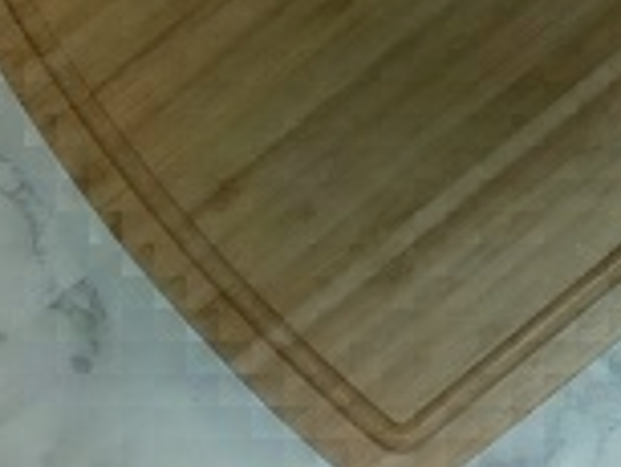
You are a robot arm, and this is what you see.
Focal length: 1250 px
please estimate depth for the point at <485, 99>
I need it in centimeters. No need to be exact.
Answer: 44 centimeters
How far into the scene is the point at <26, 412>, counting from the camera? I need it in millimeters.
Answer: 479 millimeters
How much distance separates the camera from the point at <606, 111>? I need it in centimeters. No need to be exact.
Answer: 43 centimeters
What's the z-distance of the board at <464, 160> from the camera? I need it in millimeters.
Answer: 441 millimeters
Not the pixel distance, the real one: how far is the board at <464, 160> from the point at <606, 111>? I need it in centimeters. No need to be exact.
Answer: 5 centimeters
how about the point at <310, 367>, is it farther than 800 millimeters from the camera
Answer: Nope
